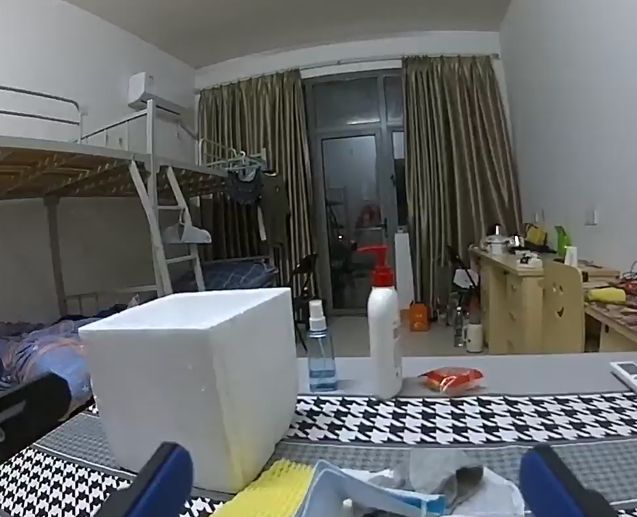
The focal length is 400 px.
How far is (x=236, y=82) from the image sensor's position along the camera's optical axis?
4.22 m

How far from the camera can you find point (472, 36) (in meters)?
3.61

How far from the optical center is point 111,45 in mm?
2916

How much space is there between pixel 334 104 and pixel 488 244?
2309 mm

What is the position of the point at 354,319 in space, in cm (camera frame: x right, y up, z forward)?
(36.5, -62.4, 404.2)

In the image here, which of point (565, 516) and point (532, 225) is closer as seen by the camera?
point (565, 516)

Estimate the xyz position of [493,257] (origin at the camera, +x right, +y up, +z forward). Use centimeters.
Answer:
(113.0, 3.4, 241.9)

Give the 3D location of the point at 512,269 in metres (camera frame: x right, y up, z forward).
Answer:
(0.964, -0.028, 1.837)

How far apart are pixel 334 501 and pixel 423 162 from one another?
387.1 cm

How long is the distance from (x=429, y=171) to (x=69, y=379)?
11.524 ft

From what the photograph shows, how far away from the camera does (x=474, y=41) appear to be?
3.61 metres

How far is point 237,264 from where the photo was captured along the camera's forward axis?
12.809ft

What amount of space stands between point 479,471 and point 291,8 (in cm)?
402.3

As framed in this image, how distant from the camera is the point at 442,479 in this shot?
264 millimetres

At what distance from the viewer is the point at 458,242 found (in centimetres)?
379.9

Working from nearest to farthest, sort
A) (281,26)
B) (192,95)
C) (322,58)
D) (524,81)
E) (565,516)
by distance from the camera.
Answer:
(565,516) → (524,81) → (281,26) → (322,58) → (192,95)

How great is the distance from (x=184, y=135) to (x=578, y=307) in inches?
165.84

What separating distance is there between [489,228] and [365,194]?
1.32 metres

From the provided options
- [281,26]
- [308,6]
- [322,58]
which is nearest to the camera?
[308,6]

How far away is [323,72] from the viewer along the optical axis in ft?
13.29

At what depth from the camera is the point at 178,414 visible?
0.31m

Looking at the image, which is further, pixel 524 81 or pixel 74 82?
pixel 524 81

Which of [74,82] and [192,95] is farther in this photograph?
[192,95]
